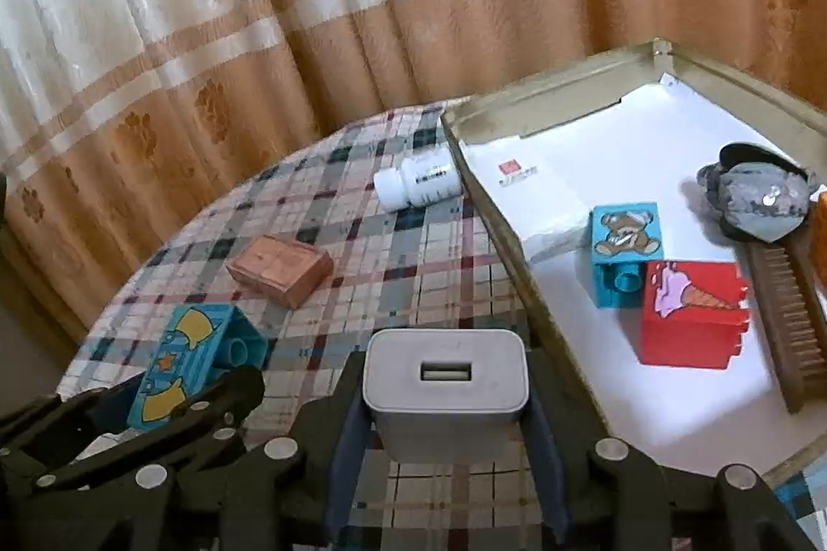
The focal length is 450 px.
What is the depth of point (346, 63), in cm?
46.0
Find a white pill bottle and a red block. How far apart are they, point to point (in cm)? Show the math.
White pill bottle: at (422, 179), depth: about 28.9 cm
Red block: at (696, 319), depth: about 13.8 cm
Gap across the image: about 12.5 cm
Depth gap = 28.9 - 13.8 = 15.1 cm
Total distance = sqrt(gap across the image^2 + depth gap^2) = sqrt(12.5^2 + 15.1^2) = 19.6 cm
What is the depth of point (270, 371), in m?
0.229
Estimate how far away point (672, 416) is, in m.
0.145
